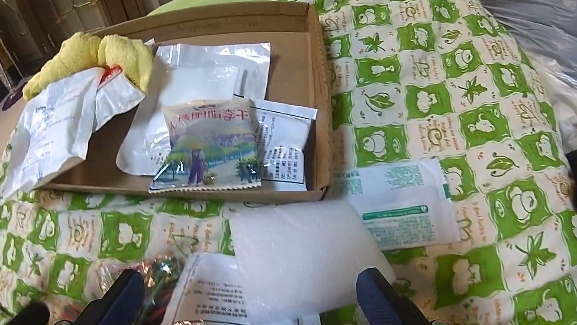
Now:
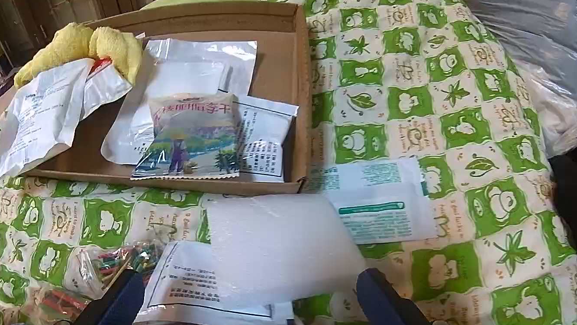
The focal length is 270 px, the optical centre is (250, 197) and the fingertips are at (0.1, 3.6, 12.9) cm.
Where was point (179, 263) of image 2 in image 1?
[203, 277]
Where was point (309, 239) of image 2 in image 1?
[334, 249]
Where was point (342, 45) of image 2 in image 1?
[357, 43]
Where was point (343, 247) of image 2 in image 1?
[368, 255]
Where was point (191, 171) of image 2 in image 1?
[211, 182]
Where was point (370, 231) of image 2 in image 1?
[395, 236]
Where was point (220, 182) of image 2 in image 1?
[241, 192]
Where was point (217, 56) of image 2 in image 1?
[230, 59]
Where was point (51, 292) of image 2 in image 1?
[70, 306]
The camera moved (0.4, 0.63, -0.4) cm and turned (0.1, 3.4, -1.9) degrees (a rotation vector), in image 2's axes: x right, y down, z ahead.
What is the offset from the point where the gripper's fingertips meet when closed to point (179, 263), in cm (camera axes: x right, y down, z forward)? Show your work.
In image 1: (203, 277)
Lens distortion: small
Corrected for the turn = (203, 277) rotated by (-0.1, -3.4, 1.9) degrees = (184, 277)
Shift in y = 277 − 263 = 14 px
Pixels from centre = 277 − 197 = 80 px
Depth = (focal length × move down − pixels from centre × move ahead) ÷ shift = (270 × 0.63 − 80 × (-0.4)) ÷ 14 = (170.1 − (-32)) ÷ 14 = 202.1 ÷ 14 = 14.4 cm
Right of the camera ≈ -4.0 cm
Down from the camera ≈ 3.7 cm
Offset = (right, down, depth) − fingertips = (-4.0, 3.7, 14.4) − (0.1, 3.6, 12.9) = (-4.1, 0.1, 1.5) cm
Is that point where the fingertips would close? maybe
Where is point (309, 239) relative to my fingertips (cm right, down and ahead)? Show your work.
In image 1: (334, 249)
Lens distortion: too large to triangulate
Depth by eye ≈ 14.5 cm
Right of the camera = (x − centre x) × depth ÷ focal length = (309 − 250) × 14.5 ÷ 270 = 3.2 cm
Down from the camera = (y − centre y) × depth ÷ focal length = (239 − 197) × 14.5 ÷ 270 = 2.3 cm
Offset = (right, down, depth) − fingertips = (3.2, 2.3, 14.5) − (0.1, 3.6, 12.9) = (3.1, -1.3, 1.6) cm
Is that point where the fingertips would close? no
